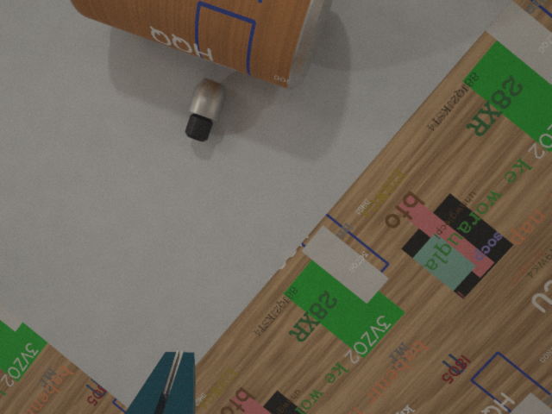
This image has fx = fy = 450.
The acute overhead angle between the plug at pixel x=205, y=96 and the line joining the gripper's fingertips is 70 deg.
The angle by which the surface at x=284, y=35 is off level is 27 deg.
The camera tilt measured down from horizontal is 81 deg.
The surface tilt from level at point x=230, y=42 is 48 deg.
